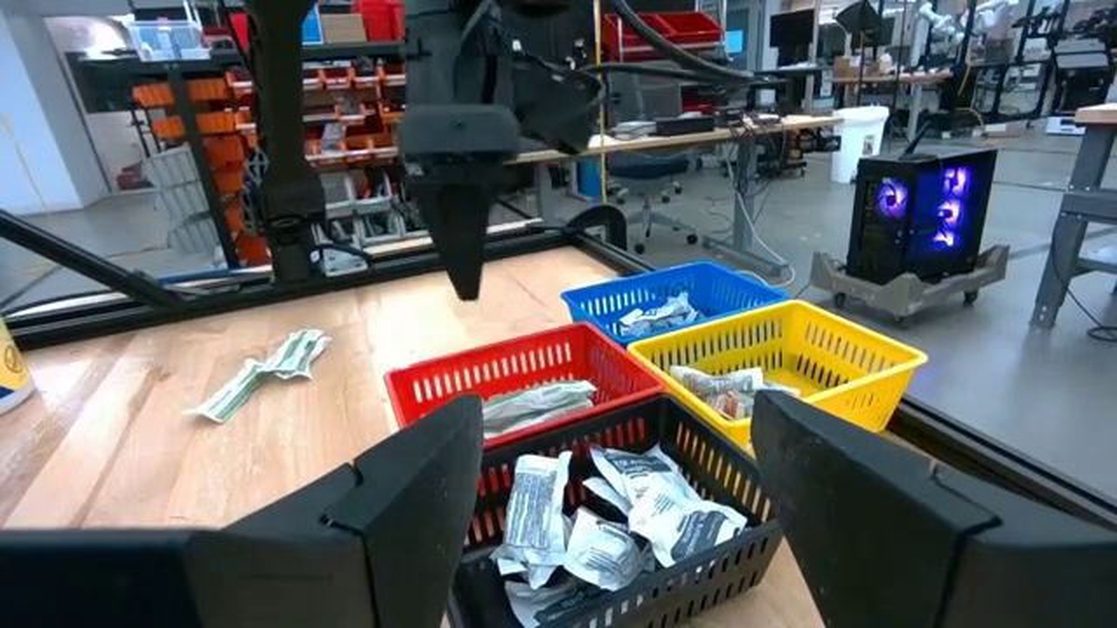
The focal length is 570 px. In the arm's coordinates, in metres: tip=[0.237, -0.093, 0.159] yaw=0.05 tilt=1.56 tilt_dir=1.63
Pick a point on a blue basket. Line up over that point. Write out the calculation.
Blue basket: pixel (672, 302)
Spot straight below the gripper: below the picture
Offset right in the picture ≈ 0.070 m
Offset up in the picture ≈ 0.344 m
Picture right, in the arm's axes = (cos(yaw), sin(yaw)) = (cos(0.05), sin(0.05)) = (0.999, 0.050)
Picture up, in the arm's axes = (-sin(yaw), cos(yaw)) = (-0.050, 0.999)
Move = offset right * picture right + offset up * picture up = 0.070 * (0.999, 0.050) + 0.344 * (-0.050, 0.999) = (0.053, 0.347) m
New position = tip + move = (0.237, -0.093) + (0.053, 0.347) = (0.290, 0.254) m
Length of the move = sqrt(0.053^2 + 0.347^2) = 0.351 m
Lined up already (within 0.02 m)? 0.351 >= 0.02, so no
